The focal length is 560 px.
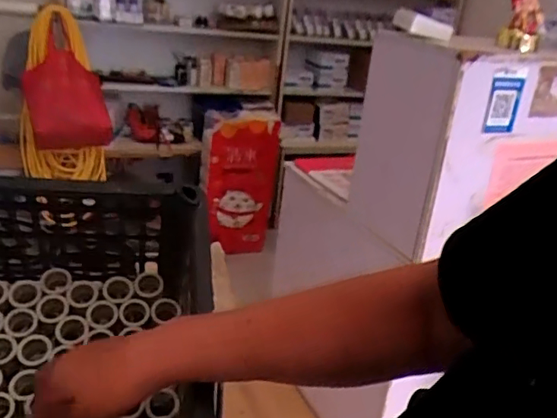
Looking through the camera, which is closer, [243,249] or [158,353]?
[158,353]

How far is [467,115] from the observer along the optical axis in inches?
37.41

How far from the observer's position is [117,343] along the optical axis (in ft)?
1.42

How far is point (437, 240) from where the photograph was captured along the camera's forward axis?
1.05m

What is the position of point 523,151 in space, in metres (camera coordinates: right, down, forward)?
(0.475, -0.111, 1.077)

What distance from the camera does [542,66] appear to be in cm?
100.9

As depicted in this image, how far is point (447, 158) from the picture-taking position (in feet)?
3.18

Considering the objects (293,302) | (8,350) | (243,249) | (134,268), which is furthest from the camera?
(243,249)

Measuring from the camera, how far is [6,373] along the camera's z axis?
1.830ft

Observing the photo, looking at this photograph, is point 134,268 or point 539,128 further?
point 539,128

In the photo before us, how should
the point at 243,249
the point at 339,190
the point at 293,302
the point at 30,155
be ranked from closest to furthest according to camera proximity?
the point at 293,302, the point at 339,190, the point at 30,155, the point at 243,249

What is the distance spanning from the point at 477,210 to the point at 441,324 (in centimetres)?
79.9

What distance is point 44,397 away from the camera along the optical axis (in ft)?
1.35

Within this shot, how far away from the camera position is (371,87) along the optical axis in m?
1.13

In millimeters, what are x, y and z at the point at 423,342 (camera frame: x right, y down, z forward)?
(99, 91, 379)

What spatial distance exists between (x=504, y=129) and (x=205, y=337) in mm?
806

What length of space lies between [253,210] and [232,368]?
2.55 m

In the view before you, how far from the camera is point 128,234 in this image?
58.4 centimetres

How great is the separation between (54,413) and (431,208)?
759 mm

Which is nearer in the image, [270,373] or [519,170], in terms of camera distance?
[270,373]

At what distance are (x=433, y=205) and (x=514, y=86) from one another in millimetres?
253

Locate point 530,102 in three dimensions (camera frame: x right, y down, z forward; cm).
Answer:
(46.2, -19.5, 102.2)

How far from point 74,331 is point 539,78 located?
889mm
